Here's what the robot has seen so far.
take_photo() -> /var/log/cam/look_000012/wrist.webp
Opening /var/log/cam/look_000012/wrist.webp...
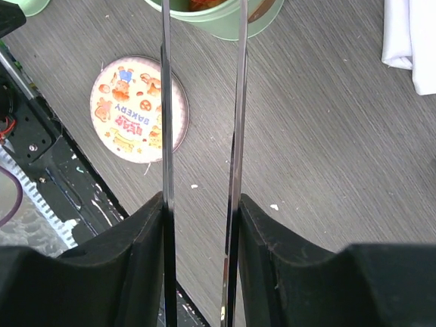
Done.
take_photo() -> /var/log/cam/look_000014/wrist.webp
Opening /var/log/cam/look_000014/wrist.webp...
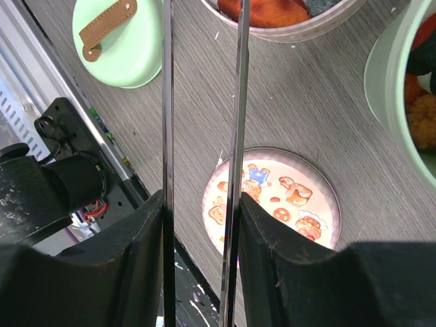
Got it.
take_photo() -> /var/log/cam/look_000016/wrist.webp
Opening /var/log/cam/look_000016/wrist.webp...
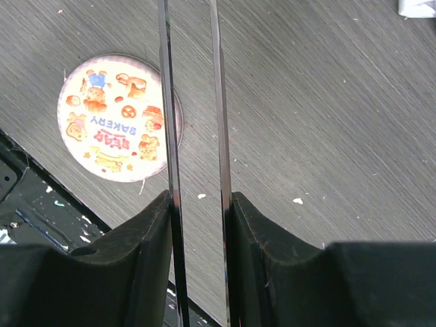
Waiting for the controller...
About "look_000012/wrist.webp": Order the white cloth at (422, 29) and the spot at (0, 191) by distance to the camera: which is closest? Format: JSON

{"result": "white cloth at (422, 29)"}

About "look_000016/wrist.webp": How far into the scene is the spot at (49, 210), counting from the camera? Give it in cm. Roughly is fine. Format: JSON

{"result_cm": 36}

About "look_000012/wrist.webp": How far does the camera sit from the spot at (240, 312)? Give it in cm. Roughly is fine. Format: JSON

{"result_cm": 44}

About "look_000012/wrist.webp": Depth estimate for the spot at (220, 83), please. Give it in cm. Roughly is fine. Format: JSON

{"result_cm": 35}

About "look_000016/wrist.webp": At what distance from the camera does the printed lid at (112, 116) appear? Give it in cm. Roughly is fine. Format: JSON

{"result_cm": 30}

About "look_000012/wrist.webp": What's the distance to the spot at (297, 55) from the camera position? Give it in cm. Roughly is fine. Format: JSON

{"result_cm": 32}

